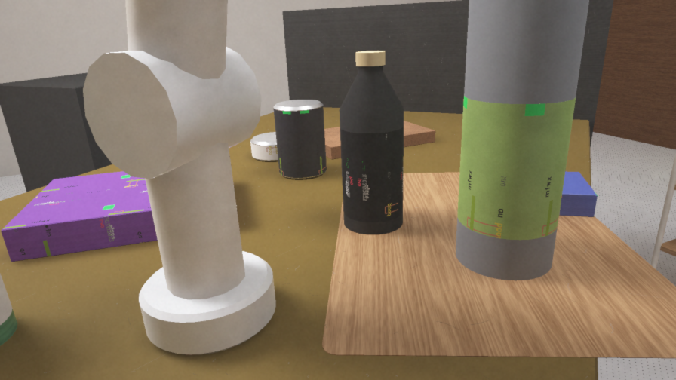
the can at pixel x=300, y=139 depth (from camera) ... 651 mm
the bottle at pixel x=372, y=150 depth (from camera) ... 459 mm
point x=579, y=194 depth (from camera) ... 505 mm
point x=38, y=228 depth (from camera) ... 466 mm
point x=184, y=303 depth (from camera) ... 324 mm
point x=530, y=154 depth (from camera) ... 356 mm
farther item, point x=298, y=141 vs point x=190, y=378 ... Point x=298, y=141
